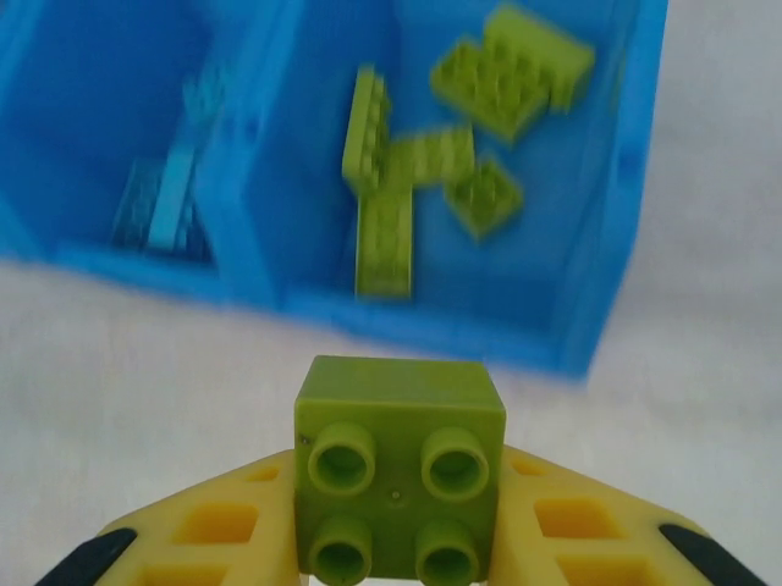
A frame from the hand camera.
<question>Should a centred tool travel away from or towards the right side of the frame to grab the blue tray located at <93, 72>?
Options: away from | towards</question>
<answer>away from</answer>
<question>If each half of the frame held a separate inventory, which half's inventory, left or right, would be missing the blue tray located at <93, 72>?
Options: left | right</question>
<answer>right</answer>
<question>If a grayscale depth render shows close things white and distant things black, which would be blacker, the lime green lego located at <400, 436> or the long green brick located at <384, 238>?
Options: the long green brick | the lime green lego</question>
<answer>the long green brick</answer>
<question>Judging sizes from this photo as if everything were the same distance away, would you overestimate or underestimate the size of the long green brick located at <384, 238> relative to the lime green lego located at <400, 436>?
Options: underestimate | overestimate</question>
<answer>underestimate</answer>
